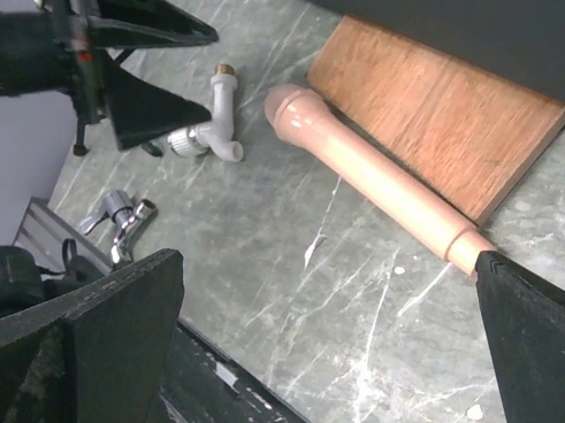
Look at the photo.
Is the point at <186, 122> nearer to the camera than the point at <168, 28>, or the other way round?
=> the point at <168, 28>
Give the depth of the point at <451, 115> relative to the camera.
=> 341 mm
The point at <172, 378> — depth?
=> 499 mm
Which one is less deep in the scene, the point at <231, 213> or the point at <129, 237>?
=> the point at <231, 213>
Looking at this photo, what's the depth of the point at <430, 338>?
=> 330 mm
